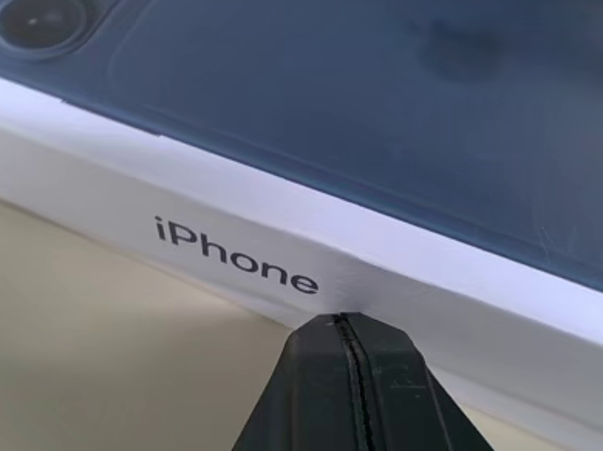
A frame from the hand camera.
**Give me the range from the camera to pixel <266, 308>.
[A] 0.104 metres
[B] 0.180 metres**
A

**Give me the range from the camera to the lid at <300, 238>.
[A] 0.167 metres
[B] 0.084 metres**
B

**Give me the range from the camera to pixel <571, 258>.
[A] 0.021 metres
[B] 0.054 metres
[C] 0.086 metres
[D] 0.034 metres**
C

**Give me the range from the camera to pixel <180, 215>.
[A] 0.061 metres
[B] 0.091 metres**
B

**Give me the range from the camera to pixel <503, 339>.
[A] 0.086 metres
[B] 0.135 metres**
A

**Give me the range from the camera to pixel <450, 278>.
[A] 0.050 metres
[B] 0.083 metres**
B

